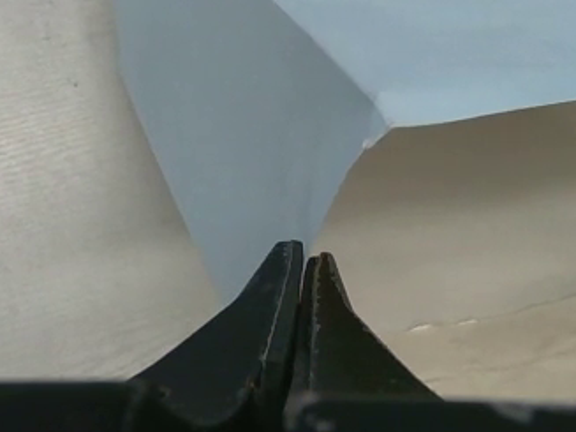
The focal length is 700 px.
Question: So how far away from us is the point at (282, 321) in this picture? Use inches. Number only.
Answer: 4.0

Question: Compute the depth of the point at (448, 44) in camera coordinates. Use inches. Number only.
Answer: 4.8

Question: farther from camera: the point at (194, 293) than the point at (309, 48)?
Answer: yes

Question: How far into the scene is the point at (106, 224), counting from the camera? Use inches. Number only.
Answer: 14.0

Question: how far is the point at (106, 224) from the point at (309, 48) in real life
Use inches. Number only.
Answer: 9.9

